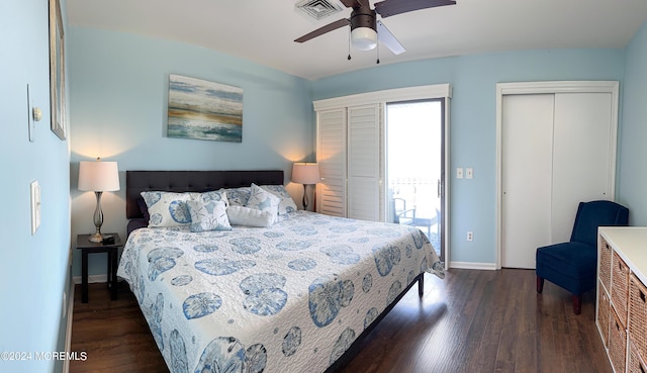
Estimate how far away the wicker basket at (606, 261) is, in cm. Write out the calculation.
Edge pixels: (602, 237), (608, 293)
Physical span ≈ 38.8 cm
Span in pixels = √((608 - 602)² + (293 - 237)²) = 56 px
Focal length ≈ 340 px
Distance = focal length · physical span / span in pixels = 340 · 38.8 / 56 = 235.6 cm
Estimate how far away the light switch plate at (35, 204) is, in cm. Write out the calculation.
Edge pixels: (35, 180), (35, 233)
Physical span ≈ 15.0 cm
Span in pixels = 233 - 180 = 53 px
Distance = focal length · physical span / span in pixels = 340 · 15.0 / 53 = 96.2 cm
